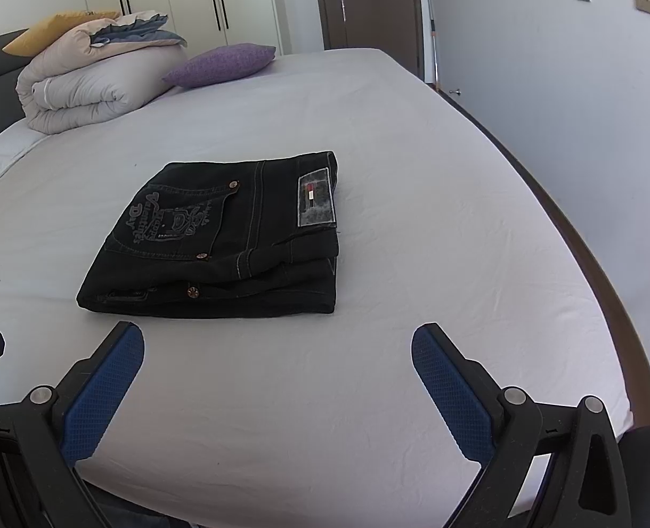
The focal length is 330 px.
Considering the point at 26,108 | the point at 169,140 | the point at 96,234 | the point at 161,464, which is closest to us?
the point at 161,464

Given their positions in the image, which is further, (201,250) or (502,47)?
(502,47)

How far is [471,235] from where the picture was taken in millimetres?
316

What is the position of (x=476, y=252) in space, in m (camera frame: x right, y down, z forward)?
(0.150, -0.008, 0.297)

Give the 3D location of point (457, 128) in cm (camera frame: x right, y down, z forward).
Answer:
(24.5, -23.1, 51.6)

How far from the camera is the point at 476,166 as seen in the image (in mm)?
417

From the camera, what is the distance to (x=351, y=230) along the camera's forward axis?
33.6 cm

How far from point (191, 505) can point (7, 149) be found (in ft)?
5.189

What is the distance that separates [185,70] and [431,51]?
8.862ft

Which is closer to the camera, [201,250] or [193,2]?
[201,250]

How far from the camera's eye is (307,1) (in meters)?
2.330

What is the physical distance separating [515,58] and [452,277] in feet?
6.034

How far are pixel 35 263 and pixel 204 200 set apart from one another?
28.6 cm

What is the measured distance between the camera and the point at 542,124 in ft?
4.214

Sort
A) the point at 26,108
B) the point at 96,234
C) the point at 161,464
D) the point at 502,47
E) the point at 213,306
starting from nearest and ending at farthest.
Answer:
1. the point at 161,464
2. the point at 213,306
3. the point at 96,234
4. the point at 26,108
5. the point at 502,47

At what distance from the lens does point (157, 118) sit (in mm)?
767

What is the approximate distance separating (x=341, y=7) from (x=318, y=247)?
125.85 inches

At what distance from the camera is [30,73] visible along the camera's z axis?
0.757 metres

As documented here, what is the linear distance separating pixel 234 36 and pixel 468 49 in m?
1.817

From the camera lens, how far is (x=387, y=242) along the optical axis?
320mm

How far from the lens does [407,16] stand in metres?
2.436

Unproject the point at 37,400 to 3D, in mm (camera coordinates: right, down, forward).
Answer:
(-71, 38, 54)

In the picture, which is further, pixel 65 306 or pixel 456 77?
pixel 456 77
